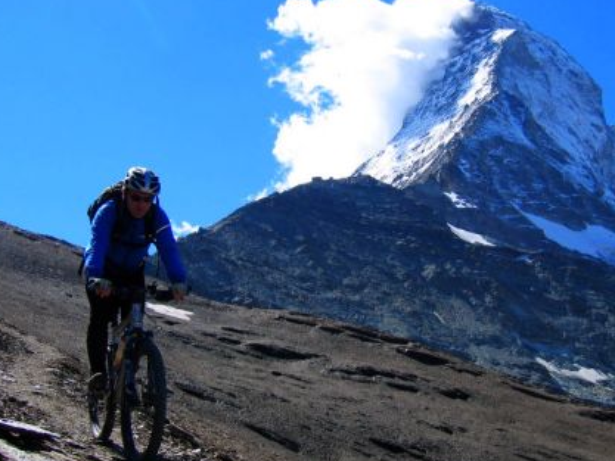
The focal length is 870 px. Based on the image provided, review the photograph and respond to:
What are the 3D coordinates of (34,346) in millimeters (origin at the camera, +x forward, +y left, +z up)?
(14321, 4385, -1876)

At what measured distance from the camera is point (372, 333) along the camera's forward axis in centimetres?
5219

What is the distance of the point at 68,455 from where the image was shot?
641cm

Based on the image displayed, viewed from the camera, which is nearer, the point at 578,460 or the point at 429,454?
the point at 429,454

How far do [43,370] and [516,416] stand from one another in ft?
105

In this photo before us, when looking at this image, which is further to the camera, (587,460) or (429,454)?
(587,460)

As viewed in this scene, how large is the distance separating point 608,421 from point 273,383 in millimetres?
20748

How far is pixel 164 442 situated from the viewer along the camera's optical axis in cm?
867

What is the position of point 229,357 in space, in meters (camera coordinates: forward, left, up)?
(37.56, 3.32, -5.42)

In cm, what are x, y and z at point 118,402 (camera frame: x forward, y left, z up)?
(763, 162, -149)

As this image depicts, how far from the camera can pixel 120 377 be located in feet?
24.9

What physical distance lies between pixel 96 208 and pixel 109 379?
1.51 metres

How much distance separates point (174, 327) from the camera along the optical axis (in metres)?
41.6

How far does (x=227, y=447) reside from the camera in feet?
41.5

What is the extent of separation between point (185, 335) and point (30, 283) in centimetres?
716

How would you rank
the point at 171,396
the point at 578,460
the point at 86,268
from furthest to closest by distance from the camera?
the point at 578,460 > the point at 171,396 > the point at 86,268

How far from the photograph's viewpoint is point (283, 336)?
4574cm

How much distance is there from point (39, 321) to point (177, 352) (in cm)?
756

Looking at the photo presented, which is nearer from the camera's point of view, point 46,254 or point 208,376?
point 208,376

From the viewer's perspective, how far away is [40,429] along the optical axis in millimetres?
6791

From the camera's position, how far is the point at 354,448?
25456 millimetres

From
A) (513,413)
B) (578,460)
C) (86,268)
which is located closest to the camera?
(86,268)

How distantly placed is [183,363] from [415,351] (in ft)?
61.8
